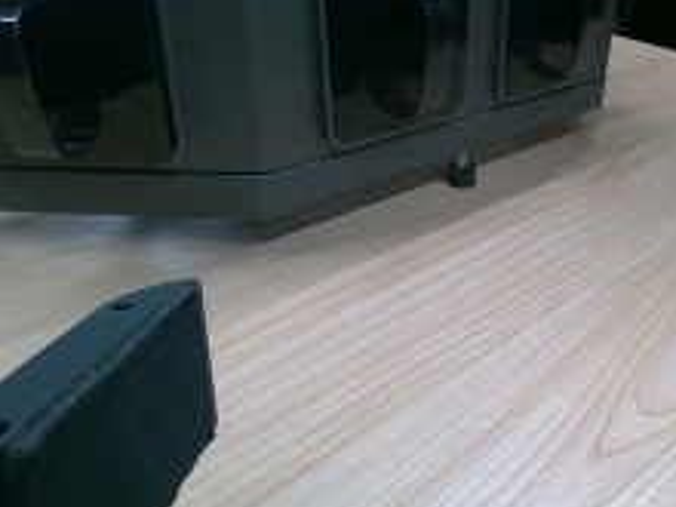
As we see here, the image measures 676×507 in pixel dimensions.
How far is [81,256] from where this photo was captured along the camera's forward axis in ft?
1.028

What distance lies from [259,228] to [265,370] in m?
0.108

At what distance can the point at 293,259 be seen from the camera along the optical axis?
31.1 centimetres

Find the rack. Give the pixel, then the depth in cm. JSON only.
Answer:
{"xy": [247, 44], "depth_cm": 26.6}

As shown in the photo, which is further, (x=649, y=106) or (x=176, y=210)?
(x=649, y=106)

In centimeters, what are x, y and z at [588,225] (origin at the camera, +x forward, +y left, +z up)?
(33.9, -13.3, 1.5)

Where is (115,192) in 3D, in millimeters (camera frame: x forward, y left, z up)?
(305, 93, 26)

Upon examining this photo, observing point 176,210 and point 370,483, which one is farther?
point 176,210

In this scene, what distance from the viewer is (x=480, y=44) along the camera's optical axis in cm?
33.9

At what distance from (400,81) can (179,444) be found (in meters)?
0.243

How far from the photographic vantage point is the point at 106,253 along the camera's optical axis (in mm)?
315

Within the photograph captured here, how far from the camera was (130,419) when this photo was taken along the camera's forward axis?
0.260ft

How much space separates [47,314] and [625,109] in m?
0.442

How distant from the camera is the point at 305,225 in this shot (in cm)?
33.8

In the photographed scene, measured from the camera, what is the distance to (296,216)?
347 millimetres

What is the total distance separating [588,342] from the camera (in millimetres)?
252

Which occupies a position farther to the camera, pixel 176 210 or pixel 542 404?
pixel 176 210

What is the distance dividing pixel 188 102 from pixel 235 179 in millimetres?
36
